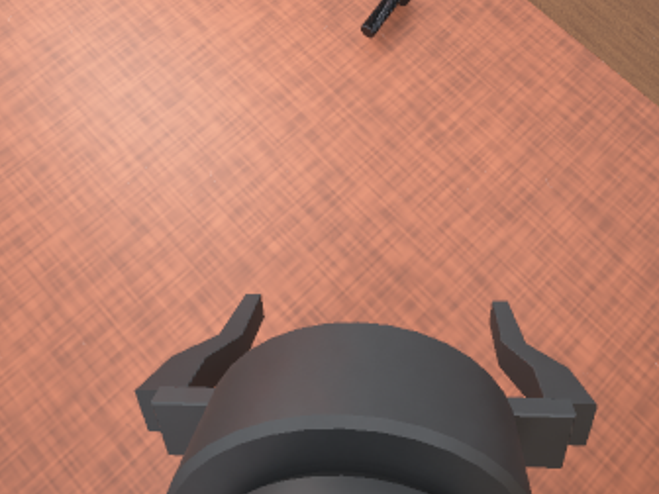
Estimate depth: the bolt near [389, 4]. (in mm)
354mm
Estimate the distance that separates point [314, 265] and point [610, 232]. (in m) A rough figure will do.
0.21m
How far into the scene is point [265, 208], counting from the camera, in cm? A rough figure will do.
34cm
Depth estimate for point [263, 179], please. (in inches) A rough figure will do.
14in
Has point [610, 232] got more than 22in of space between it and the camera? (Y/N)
N
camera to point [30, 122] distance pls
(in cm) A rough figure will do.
37cm
